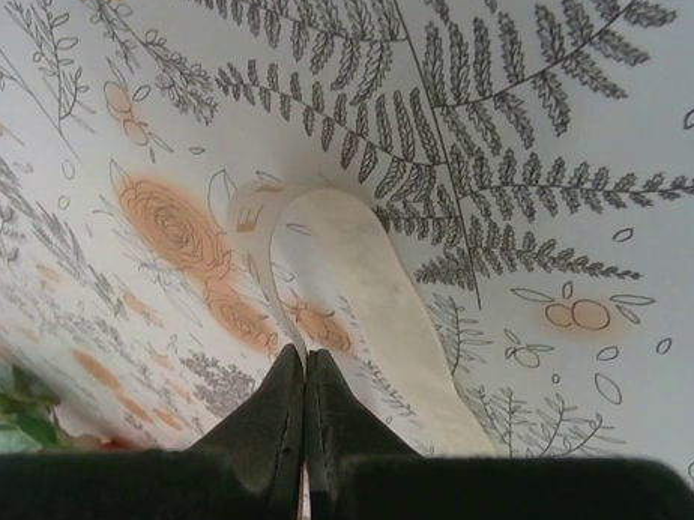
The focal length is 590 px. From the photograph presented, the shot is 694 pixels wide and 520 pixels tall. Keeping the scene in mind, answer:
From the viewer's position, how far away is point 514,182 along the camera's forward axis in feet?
0.366

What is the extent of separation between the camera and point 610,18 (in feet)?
0.277

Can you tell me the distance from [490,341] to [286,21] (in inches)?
3.47

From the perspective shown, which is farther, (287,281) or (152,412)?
(152,412)

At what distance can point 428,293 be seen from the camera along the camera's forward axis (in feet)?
0.481

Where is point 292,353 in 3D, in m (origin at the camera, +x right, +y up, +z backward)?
(-0.012, -0.021, -0.133)

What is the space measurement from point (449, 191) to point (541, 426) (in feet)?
0.262

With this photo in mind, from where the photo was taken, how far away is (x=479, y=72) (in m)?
0.099

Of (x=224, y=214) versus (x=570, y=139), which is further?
(x=224, y=214)

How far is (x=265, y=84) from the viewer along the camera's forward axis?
124 millimetres

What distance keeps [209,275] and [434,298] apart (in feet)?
0.278

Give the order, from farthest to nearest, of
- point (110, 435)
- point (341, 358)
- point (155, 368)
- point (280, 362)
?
point (110, 435)
point (155, 368)
point (341, 358)
point (280, 362)

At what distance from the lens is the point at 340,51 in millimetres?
109

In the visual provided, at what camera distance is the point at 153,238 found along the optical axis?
0.651ft

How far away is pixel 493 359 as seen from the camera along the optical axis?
152mm

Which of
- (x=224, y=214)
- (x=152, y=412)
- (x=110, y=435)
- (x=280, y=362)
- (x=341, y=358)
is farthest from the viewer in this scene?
(x=110, y=435)

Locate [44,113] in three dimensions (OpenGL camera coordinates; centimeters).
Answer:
(-9.2, 4.5, -17.6)

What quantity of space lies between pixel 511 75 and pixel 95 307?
0.791ft

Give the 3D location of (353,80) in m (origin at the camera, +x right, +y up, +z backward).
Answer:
(0.001, 0.034, -0.113)

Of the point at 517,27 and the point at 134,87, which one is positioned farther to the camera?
the point at 134,87

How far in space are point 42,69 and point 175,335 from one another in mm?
127

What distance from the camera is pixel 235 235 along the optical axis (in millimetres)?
172

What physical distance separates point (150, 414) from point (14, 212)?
17.5 cm
